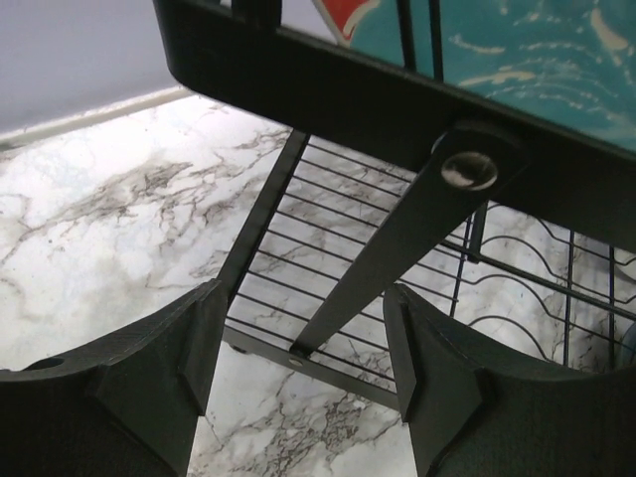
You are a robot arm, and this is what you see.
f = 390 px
**Question:** I want to know how far the point at x=294, y=334 is from the camera.
**Answer:** 285mm

**Question:** Camera-wise, the point at x=67, y=387 or the point at x=48, y=308, which is closer?
**Answer:** the point at x=67, y=387

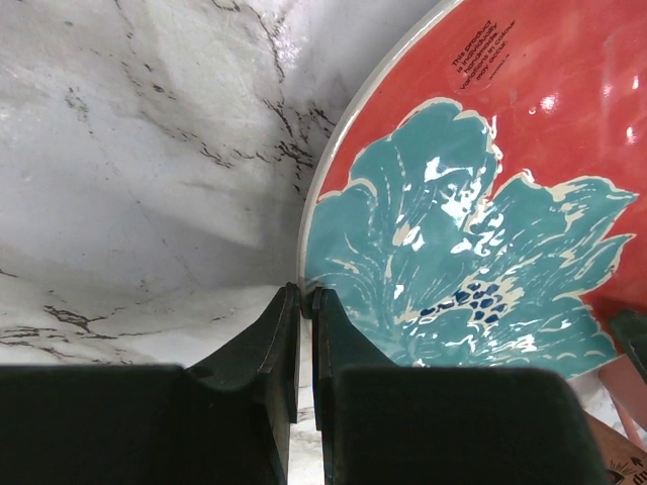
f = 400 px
**Question:** I want to know how far the point at x=154, y=328 is from the camera.
**Answer:** 145mm

**Question:** Camera-wise, the point at x=591, y=350 or the point at x=334, y=83, which is closer?
**Answer:** the point at x=334, y=83

